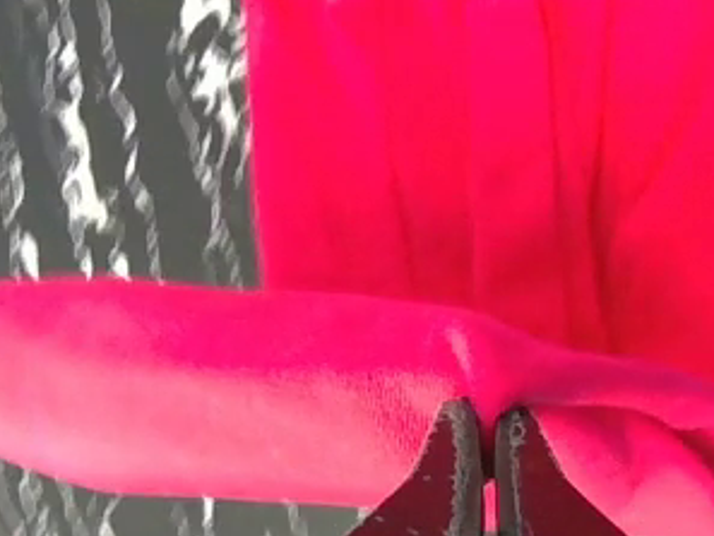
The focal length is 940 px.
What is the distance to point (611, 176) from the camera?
1.033ft

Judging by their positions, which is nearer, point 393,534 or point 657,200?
point 393,534

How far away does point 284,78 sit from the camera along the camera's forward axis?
379 mm

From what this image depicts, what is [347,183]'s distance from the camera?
14.52 inches

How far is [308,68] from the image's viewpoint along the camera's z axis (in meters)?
0.374

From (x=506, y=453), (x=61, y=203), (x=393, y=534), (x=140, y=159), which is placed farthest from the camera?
(x=61, y=203)

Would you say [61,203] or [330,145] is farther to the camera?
[61,203]

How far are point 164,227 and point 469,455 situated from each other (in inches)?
14.29

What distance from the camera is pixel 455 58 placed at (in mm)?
342

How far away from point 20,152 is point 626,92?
33.8 cm

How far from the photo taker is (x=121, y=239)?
48.3cm

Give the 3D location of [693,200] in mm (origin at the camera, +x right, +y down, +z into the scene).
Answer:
(110, -22, 297)

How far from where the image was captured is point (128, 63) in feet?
1.536

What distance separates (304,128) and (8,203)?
0.743 feet

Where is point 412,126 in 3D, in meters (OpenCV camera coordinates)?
(0.021, -0.052, 0.353)

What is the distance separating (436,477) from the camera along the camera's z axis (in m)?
0.110

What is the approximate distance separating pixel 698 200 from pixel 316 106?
0.153 metres

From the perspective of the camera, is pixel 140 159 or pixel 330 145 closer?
pixel 330 145

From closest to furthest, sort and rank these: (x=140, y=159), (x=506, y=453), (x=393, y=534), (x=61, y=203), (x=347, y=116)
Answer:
(x=393, y=534) → (x=506, y=453) → (x=347, y=116) → (x=140, y=159) → (x=61, y=203)

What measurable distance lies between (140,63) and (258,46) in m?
0.100

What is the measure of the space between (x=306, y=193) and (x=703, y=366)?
0.168m

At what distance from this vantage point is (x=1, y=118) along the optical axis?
0.528 m

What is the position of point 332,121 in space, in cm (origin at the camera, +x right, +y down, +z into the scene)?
(-0.8, -5.6, 37.0)
